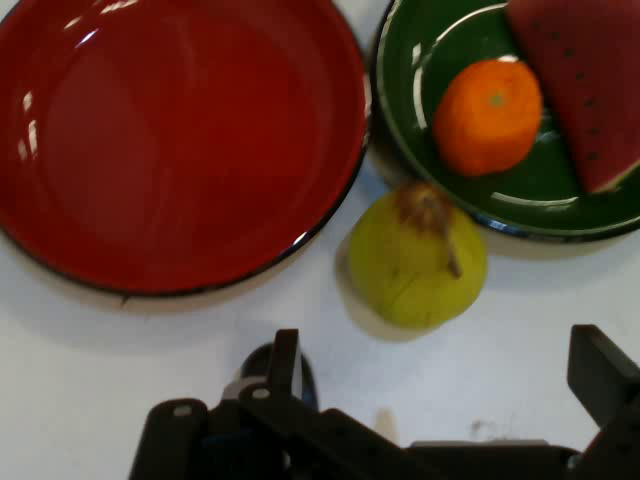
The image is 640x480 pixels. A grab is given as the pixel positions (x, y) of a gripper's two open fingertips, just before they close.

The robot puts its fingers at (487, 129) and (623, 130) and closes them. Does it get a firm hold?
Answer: No

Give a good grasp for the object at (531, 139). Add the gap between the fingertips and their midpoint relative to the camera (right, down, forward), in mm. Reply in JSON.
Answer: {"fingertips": [[420, 128], [541, 121]], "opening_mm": 77, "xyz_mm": [102, -73, 386]}

